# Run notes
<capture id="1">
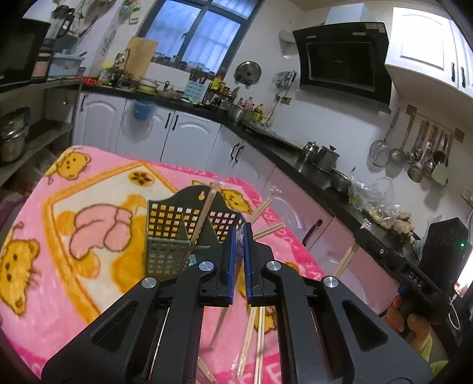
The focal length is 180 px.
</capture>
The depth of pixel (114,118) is 110 cm.
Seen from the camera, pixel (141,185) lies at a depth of 48 cm.
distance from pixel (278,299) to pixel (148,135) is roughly 148 cm
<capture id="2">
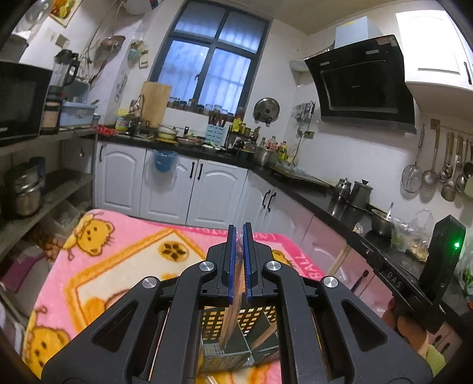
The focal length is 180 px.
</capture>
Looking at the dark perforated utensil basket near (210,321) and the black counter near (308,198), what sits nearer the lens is the dark perforated utensil basket.
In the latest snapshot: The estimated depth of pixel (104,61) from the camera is 101 cm.
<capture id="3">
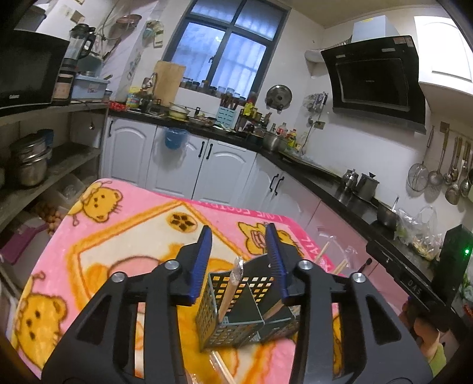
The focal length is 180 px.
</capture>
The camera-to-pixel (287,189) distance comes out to 100 cm.
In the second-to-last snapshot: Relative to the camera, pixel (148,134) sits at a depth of 153 cm.
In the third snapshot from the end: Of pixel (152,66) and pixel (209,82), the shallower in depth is pixel (152,66).
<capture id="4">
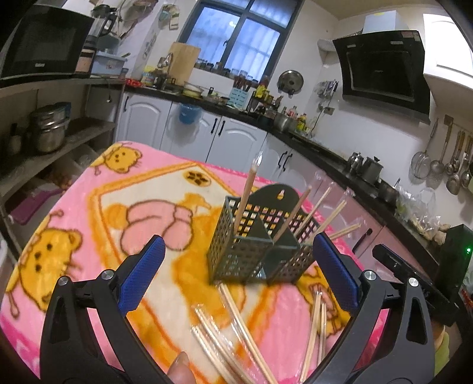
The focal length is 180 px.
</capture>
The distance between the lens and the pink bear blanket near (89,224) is 24 cm.
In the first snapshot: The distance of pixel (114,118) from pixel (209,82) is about 108 cm.
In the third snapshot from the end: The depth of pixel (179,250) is 48 cm.
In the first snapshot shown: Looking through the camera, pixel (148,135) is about 128 cm away.
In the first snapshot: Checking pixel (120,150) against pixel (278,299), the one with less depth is pixel (278,299).
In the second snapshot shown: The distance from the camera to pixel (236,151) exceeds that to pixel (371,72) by 104 cm.
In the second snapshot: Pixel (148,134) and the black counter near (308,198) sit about 149 cm from each other.
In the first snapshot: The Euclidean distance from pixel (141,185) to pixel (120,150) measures 106 cm.
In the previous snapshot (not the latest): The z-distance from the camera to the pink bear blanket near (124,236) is 35 cm.
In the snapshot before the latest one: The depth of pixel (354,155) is 116 cm.
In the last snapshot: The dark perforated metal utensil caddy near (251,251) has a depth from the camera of 24 cm.
